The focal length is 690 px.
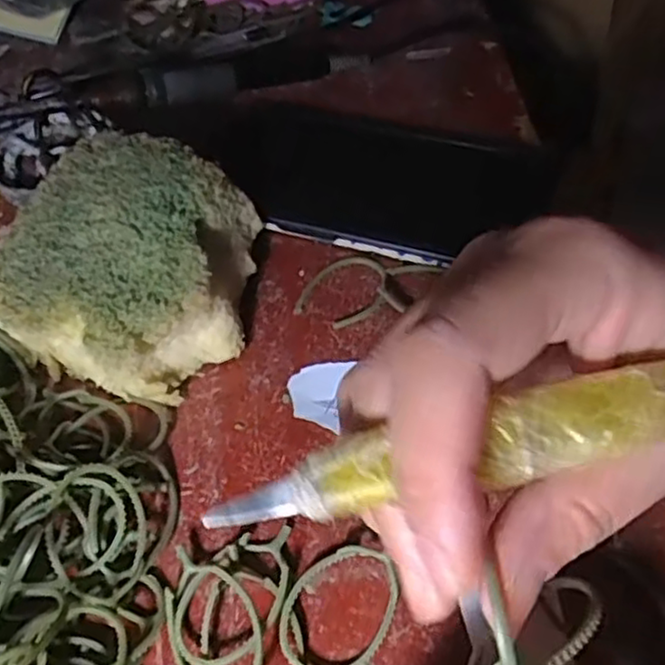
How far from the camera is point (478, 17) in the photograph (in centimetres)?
42.2

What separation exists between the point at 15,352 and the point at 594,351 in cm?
22.6

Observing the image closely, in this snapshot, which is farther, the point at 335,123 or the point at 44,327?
the point at 335,123

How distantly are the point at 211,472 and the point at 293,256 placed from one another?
0.110 meters

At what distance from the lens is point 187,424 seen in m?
0.273

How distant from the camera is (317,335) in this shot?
29.5 cm

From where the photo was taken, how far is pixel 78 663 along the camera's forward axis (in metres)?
0.216

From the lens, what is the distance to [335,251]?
321mm

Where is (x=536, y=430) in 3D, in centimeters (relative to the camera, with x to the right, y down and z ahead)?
(4.3, 2.1, 14.9)

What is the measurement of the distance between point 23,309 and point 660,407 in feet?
0.711

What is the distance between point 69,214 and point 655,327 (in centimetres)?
22.1

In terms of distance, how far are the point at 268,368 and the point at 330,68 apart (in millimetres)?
196

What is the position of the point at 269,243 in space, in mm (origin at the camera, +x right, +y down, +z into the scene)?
(-30, -42, 327)

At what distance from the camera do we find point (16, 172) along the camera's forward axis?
0.359 meters

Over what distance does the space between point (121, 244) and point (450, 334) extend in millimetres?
173

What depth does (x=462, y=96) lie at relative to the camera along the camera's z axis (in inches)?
15.09

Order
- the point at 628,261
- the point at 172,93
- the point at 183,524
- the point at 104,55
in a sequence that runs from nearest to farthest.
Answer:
the point at 628,261
the point at 183,524
the point at 172,93
the point at 104,55

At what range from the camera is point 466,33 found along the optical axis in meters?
0.413

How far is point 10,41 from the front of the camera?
17.19 inches

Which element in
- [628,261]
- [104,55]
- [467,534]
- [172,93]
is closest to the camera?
[467,534]

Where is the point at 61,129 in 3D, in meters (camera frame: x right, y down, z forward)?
(-0.150, -0.112, 0.375)

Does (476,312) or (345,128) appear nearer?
(476,312)

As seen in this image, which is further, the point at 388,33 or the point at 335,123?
the point at 388,33
